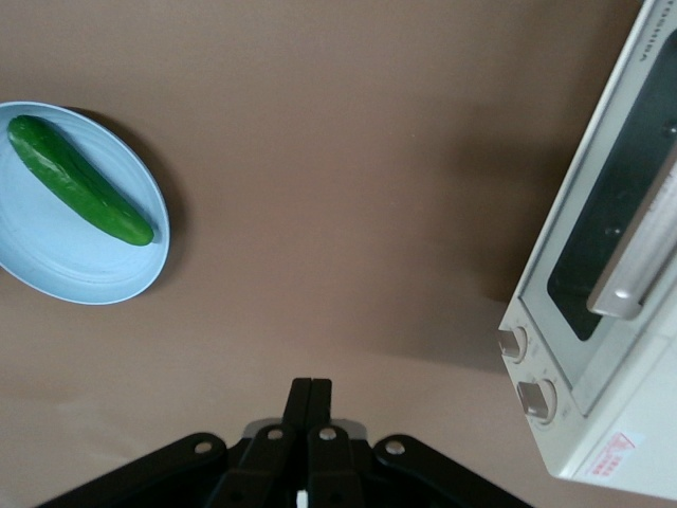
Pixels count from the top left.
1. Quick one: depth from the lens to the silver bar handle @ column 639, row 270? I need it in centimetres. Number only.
24.3
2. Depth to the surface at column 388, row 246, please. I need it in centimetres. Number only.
45.6
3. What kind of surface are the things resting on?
A plain, brownish, smooth surface
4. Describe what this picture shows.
A green cucumber-like vegetable lies on a light blue plate at the left, a white toaster oven with knobs stands at the right, and a black gripper reaches in from the bottom.
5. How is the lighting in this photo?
The light is dim and uneven, with soft shadows on the surface.
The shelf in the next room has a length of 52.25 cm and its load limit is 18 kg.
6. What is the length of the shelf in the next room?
The shelf in the next room is 52.25 cm long.
